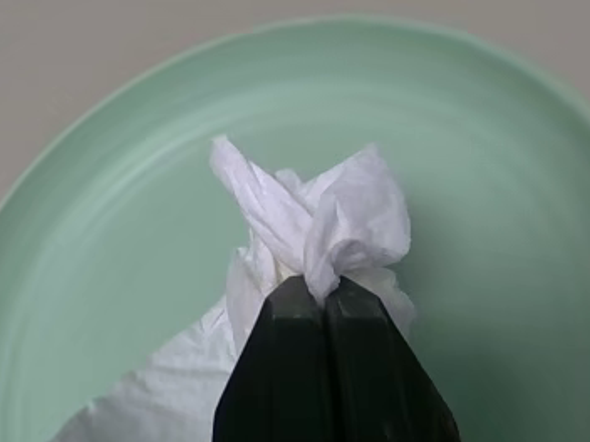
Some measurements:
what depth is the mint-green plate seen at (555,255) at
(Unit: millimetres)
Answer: 170 millimetres
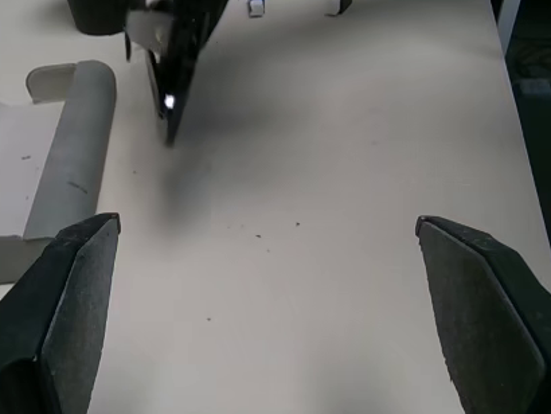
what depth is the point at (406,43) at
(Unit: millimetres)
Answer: 350 millimetres
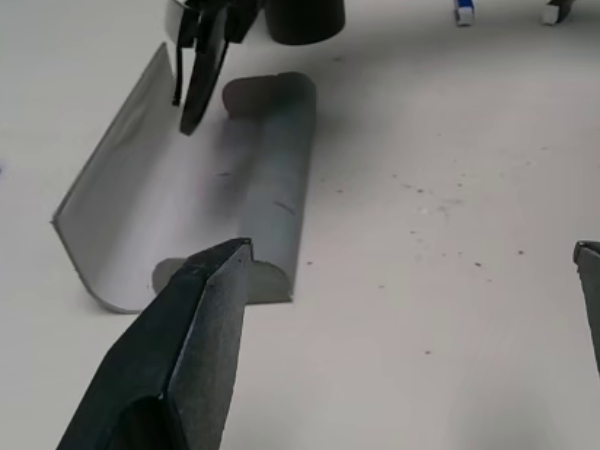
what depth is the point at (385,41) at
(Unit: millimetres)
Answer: 390 millimetres
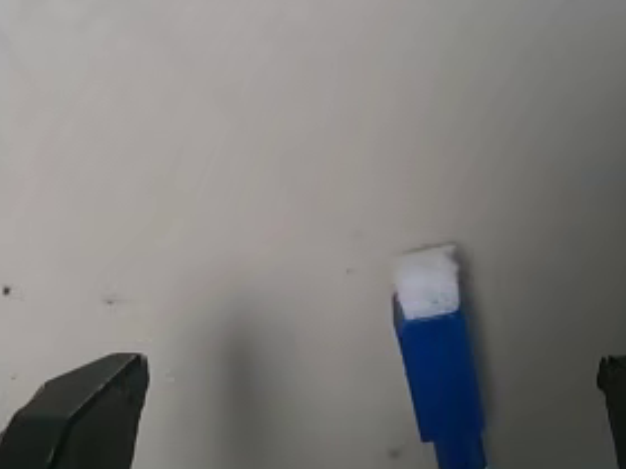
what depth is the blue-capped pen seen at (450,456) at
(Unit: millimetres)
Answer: 158 millimetres
